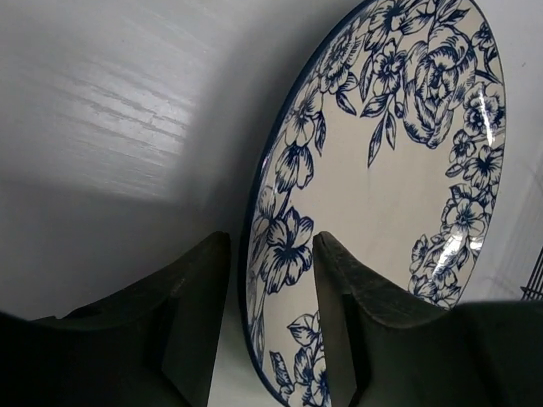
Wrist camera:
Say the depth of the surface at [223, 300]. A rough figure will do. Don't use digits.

Fourteen centimetres.

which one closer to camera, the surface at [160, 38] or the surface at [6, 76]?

The surface at [6, 76].

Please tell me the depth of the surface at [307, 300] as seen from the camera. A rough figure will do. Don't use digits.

Eighteen centimetres.

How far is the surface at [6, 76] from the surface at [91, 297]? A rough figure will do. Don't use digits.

Seven centimetres.

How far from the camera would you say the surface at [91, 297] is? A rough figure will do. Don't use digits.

Twelve centimetres.

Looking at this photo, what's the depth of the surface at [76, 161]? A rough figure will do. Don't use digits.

Eleven centimetres.

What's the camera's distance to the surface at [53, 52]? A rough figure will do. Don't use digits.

Ten centimetres.

